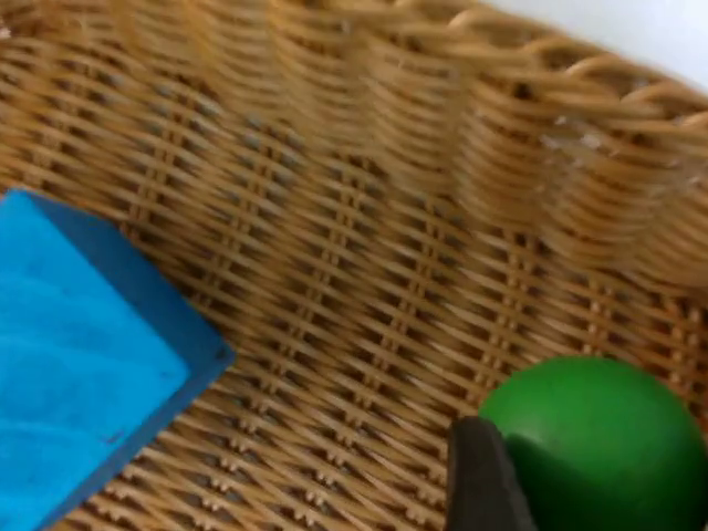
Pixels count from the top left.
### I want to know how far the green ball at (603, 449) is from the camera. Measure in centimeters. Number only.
10.9

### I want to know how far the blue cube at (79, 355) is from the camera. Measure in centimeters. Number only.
12.0

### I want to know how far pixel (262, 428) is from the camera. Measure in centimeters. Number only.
16.9

